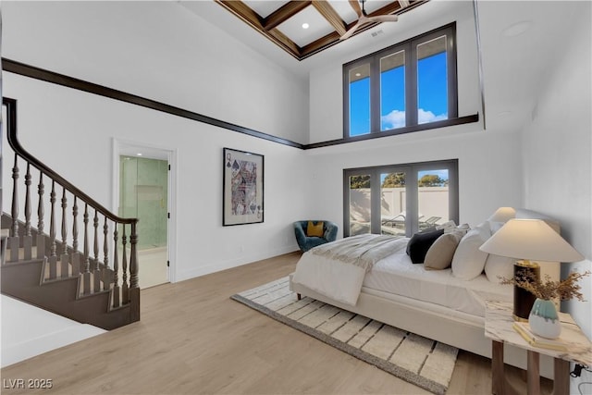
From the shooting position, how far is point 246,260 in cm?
521

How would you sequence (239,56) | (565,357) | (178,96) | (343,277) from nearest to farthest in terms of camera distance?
(565,357) < (343,277) < (178,96) < (239,56)

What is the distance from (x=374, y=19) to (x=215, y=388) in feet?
17.1

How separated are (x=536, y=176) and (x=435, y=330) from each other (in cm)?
205

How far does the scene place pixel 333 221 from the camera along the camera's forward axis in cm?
653

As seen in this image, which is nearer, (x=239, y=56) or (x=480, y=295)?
(x=480, y=295)

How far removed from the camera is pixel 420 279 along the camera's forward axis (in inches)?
99.0

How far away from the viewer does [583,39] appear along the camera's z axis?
1624 mm

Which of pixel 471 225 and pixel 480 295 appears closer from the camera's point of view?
pixel 480 295

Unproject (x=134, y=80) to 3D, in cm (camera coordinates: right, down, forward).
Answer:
(-224, -163, 386)

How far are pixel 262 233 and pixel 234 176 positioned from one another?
1.31 metres

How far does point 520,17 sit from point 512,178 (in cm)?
353

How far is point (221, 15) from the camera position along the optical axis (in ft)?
15.2

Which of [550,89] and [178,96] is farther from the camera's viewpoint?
[178,96]

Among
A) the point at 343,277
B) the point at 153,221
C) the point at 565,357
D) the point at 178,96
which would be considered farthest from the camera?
the point at 153,221

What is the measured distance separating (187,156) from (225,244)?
1.61m

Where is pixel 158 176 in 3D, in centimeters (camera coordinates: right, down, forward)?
(-326, -50, 660)

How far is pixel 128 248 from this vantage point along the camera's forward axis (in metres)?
6.21

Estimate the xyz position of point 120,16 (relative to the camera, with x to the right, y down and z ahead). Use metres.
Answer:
(-2.34, -2.42, 3.72)

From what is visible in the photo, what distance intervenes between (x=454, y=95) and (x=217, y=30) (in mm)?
4323

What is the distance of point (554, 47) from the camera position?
1938 millimetres

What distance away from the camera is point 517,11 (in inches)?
62.4

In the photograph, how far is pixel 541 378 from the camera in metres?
2.06
